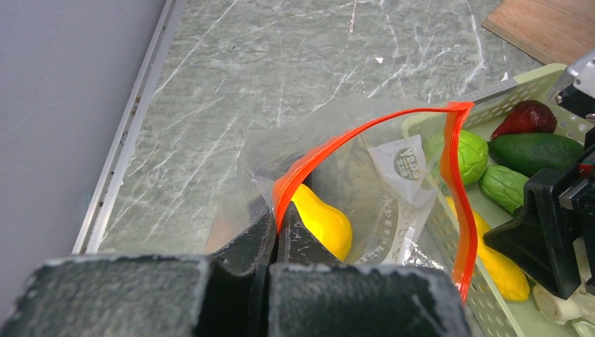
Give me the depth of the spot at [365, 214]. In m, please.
0.356

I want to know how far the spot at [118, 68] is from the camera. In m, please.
0.448

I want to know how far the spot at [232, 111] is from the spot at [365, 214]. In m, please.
0.226

